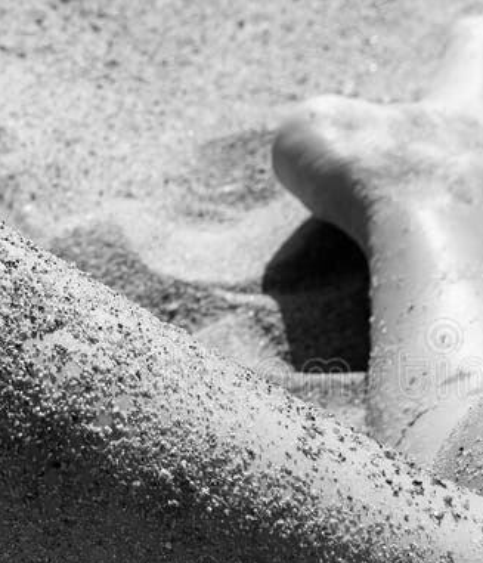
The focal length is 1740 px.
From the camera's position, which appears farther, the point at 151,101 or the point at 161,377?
the point at 151,101

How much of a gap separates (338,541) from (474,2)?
5.37 ft

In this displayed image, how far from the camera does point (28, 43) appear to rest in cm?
272

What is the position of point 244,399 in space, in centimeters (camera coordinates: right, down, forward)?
(0, 10, 144)

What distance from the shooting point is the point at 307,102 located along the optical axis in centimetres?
243

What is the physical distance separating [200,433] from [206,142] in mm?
1282

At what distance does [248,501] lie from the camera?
1.36 metres

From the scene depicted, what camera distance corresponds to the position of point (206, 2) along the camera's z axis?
284cm

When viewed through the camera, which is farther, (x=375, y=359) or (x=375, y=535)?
(x=375, y=359)

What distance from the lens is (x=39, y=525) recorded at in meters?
1.34

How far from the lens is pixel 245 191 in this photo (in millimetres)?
2550

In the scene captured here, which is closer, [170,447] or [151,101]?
[170,447]

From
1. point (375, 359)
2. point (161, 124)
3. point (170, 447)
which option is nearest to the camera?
point (170, 447)

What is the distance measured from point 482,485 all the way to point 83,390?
0.47m

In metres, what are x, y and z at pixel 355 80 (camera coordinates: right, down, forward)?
(0.18, -0.31, 2.74)

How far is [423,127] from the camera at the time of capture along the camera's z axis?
2375 mm

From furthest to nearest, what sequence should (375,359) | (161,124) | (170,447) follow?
(161,124) > (375,359) > (170,447)

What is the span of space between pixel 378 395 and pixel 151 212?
563 millimetres

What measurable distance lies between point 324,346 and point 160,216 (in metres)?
0.32

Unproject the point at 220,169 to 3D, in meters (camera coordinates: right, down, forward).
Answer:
(-0.03, -0.16, 2.58)

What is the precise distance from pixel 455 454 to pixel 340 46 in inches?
47.9

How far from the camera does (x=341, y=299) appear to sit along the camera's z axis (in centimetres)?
239

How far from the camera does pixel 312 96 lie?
2.65 metres
